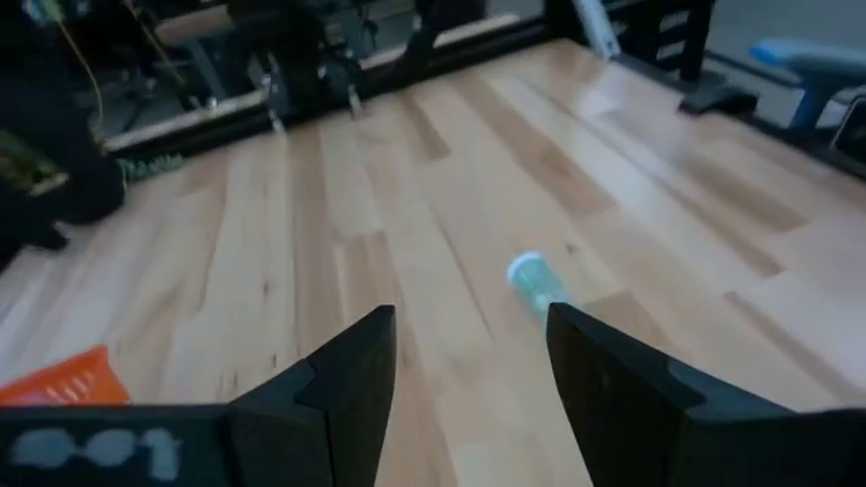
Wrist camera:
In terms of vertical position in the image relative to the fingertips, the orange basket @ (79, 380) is further down.
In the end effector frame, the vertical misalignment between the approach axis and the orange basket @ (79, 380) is 99 mm down.
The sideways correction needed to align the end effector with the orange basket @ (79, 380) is 213 mm to the left.
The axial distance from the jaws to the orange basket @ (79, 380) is 108 mm.
